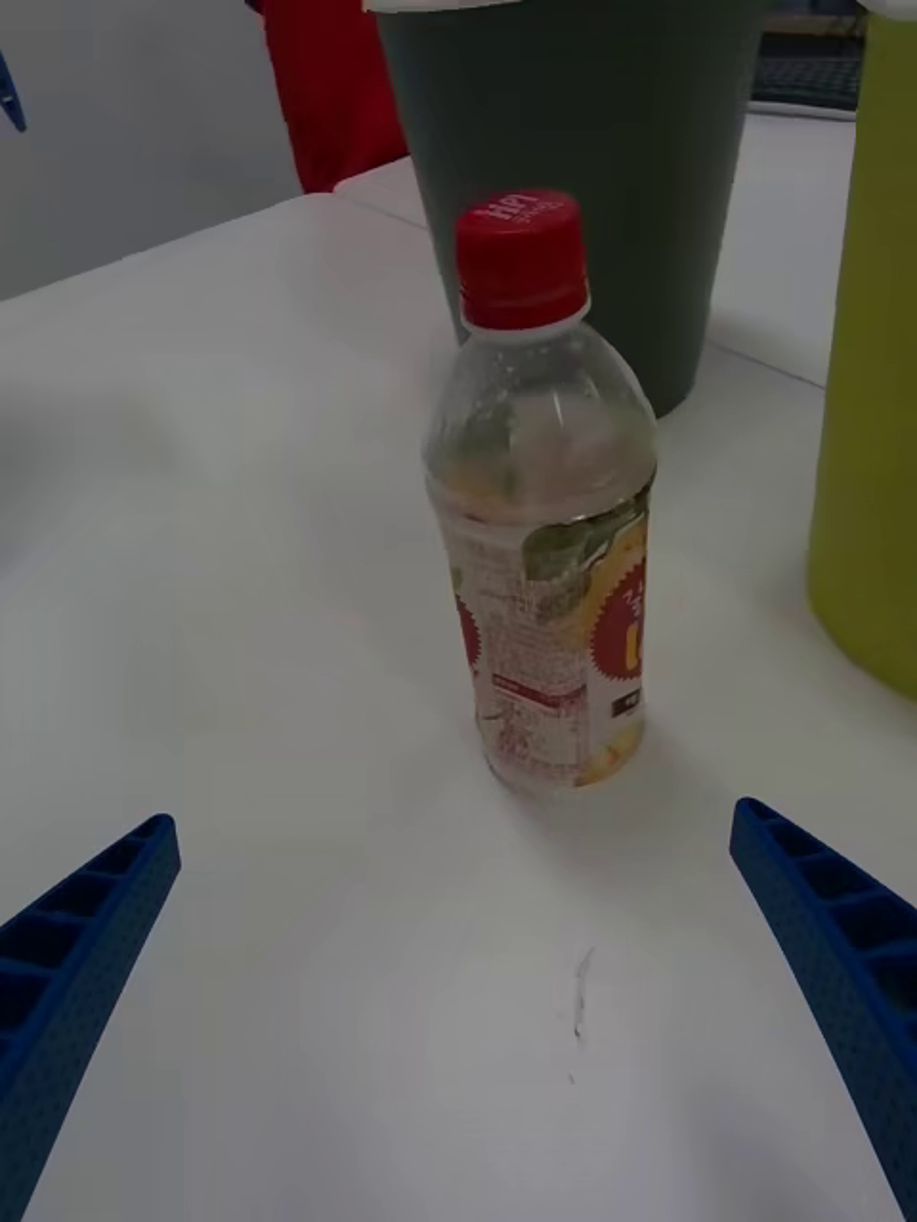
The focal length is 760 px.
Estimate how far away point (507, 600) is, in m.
0.23
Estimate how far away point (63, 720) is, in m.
0.36
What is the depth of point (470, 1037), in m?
0.24
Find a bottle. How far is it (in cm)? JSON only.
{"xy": [545, 505], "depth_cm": 20.1}
